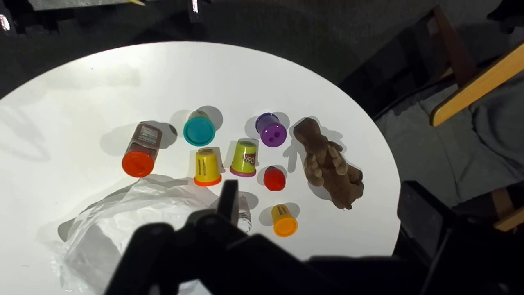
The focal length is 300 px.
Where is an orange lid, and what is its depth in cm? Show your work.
Location: (137, 161)
Endpoints: (135, 177), (139, 151)
Size in pixels = sqrt((139 - 135)**2 + (177 - 151)**2) = 26 px
Physical size ~ 4.0 cm
Distance from the camera = focal length * physical size / size in pixels = 300 * 4.0 / 26 = 46.2 cm
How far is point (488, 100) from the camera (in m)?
0.838
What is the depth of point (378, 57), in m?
1.354
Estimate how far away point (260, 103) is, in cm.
54.3
